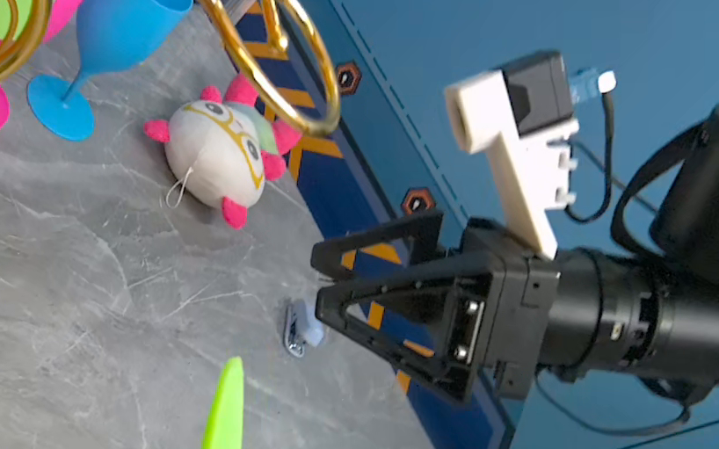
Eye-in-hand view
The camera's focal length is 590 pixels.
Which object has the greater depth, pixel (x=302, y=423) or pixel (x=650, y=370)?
pixel (x=302, y=423)

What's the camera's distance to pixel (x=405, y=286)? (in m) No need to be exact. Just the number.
0.30

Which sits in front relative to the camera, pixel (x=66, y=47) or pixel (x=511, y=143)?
pixel (x=511, y=143)

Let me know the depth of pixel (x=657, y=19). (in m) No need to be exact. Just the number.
0.74

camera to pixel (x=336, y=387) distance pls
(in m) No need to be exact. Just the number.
0.69

